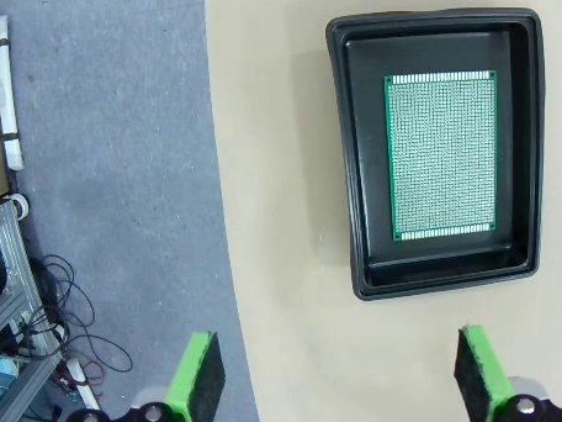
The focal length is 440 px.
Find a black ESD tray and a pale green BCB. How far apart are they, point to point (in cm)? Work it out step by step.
Black ESD tray: pixel (358, 159), depth ≈ 29.3 cm
Pale green BCB: pixel (440, 153), depth ≈ 30.5 cm
Difference across the image ≈ 5.9 cm
Depth difference = 30.5 − 29.3 = 1.2 cm
Straight-line distance = √(difference across the image² + depth difference²) = √(5.9² + 1.2²) = 6.0 cm
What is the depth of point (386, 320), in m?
0.35
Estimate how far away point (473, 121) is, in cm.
29.8
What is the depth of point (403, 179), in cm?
31.1
